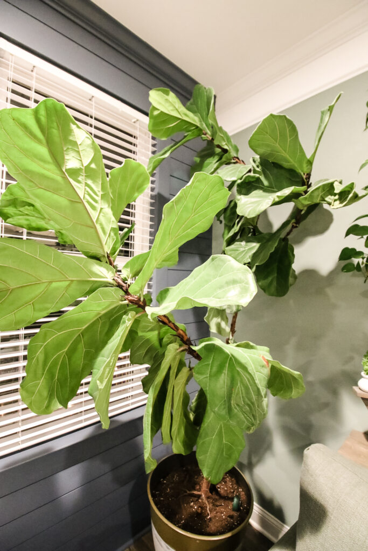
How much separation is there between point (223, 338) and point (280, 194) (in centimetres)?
112

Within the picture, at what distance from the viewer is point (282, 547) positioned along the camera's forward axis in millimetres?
831

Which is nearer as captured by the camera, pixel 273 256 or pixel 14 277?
pixel 14 277

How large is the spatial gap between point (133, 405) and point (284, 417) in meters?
0.77

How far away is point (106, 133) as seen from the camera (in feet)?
4.75

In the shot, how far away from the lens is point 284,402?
1378mm

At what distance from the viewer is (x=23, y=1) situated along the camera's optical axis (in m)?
1.02

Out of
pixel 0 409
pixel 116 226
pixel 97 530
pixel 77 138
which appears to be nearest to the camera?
pixel 77 138

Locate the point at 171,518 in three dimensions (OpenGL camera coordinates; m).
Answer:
(-0.05, -0.90, -1.01)

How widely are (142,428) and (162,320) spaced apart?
2.91 ft

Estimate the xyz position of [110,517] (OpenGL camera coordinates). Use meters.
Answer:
(-0.35, -1.14, -1.28)

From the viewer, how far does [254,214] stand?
32.0 inches

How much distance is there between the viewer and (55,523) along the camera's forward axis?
1117 mm

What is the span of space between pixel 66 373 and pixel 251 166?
3.15 ft

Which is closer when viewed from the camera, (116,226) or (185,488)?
(116,226)

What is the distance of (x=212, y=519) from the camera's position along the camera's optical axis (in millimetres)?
1020

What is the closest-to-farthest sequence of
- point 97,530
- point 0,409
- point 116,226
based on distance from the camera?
1. point 116,226
2. point 0,409
3. point 97,530

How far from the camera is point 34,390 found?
65 centimetres

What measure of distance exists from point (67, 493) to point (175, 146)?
153cm

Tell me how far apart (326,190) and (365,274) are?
476 millimetres

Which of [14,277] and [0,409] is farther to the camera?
[0,409]

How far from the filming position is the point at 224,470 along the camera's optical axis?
83 cm

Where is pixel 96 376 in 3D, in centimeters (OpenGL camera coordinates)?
(-19, -22, -59)
